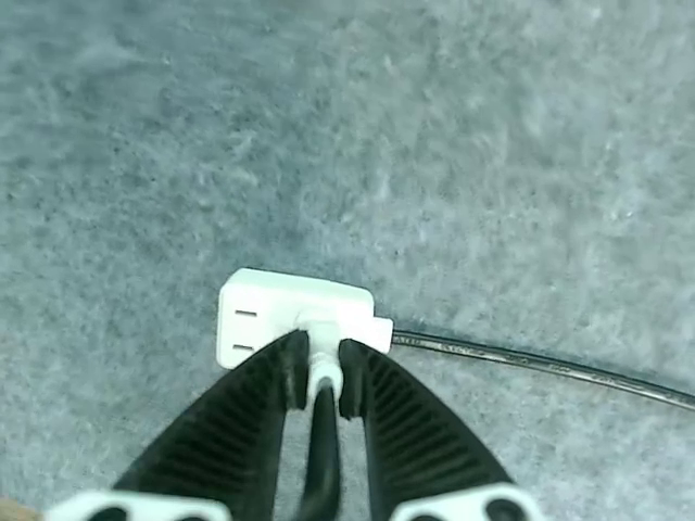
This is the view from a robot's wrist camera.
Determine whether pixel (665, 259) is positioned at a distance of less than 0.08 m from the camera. No
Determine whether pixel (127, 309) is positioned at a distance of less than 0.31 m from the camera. Yes
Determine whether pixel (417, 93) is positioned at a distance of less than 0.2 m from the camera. Yes
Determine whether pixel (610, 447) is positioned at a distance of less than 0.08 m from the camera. No
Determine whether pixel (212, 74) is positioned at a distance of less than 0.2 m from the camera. Yes
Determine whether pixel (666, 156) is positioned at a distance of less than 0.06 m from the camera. No
